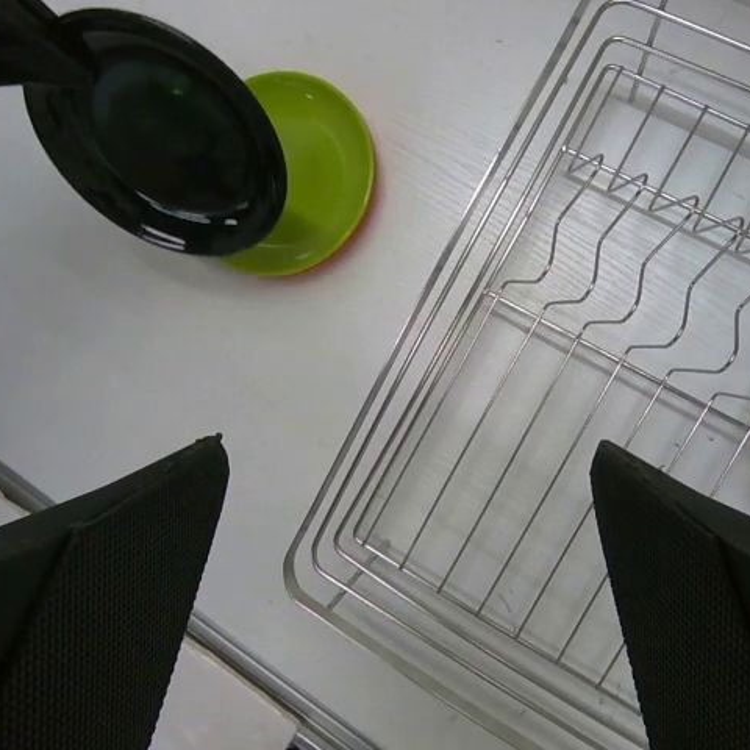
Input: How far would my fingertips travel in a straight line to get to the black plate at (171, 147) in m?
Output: 0.313
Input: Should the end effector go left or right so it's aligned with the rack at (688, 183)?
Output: right
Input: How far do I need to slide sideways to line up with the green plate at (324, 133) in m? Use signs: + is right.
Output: -0.077
